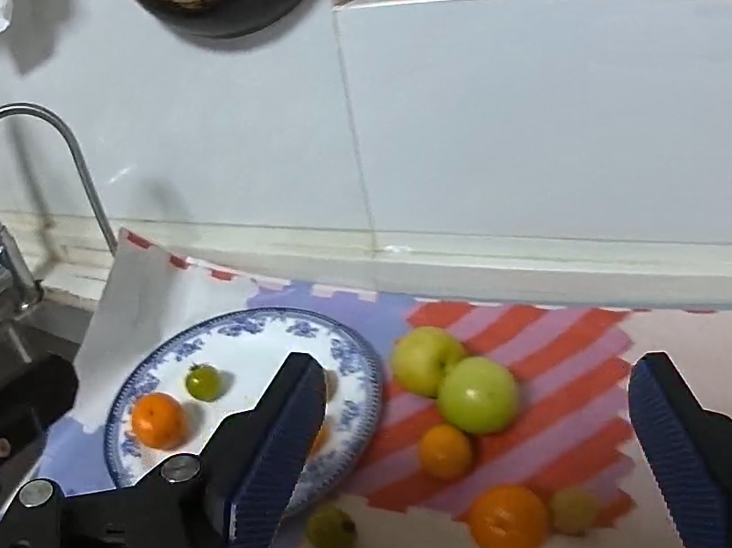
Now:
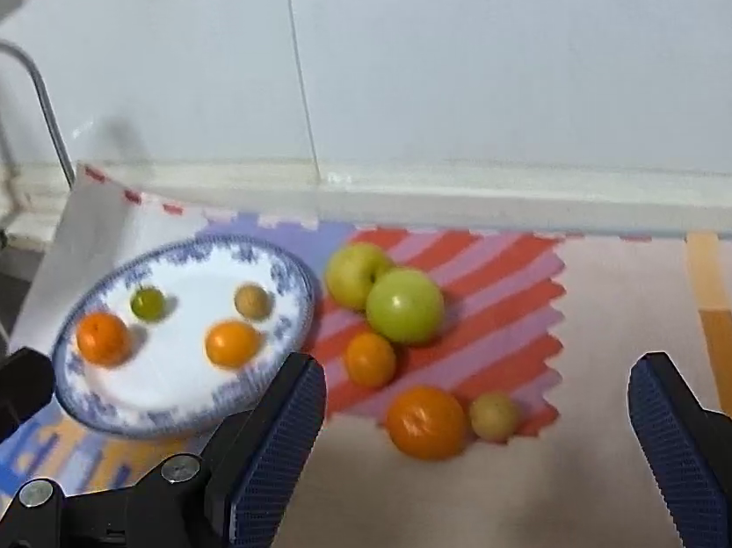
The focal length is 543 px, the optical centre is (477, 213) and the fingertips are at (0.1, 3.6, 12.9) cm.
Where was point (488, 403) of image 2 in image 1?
[566, 496]
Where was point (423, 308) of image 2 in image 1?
[498, 401]
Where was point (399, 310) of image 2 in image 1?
[474, 402]
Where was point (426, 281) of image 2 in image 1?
[499, 370]
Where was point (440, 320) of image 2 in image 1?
[514, 410]
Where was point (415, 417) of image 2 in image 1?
[499, 517]
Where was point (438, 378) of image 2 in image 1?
[513, 468]
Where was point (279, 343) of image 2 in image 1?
[346, 431]
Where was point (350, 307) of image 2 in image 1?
[419, 393]
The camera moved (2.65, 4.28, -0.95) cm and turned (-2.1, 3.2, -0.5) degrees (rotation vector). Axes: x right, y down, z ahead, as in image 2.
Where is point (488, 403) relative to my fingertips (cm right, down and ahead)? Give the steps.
Match in image 1: (566, 496)
Lens distortion: too large to triangulate
Depth by eye ≈ 27.2 cm
Right of the camera ≈ 0.6 cm
Down from the camera ≈ 9.9 cm
From the fingertips = (right, down, depth) - fingertips = (0.6, 9.9, 27.2) - (0.1, 3.6, 12.9) = (0.5, 6.3, 14.3) cm
Between the fingers? no
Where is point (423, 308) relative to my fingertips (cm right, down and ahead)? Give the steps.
Match in image 1: (498, 401)
Lens distortion: too large to triangulate
Depth by eye ≈ 32.7 cm
Right of the camera = (x - centre x) · depth / focal length = (423 - 477) · 32.7 / 543 = -3.3 cm
Down from the camera = (y - centre y) · depth / focal length = (308 - 213) · 32.7 / 543 = 5.7 cm
From the fingertips = (right, down, depth) - fingertips = (-3.3, 5.7, 32.7) - (0.1, 3.6, 12.9) = (-3.4, 2.1, 19.8) cm
Between the fingers? no
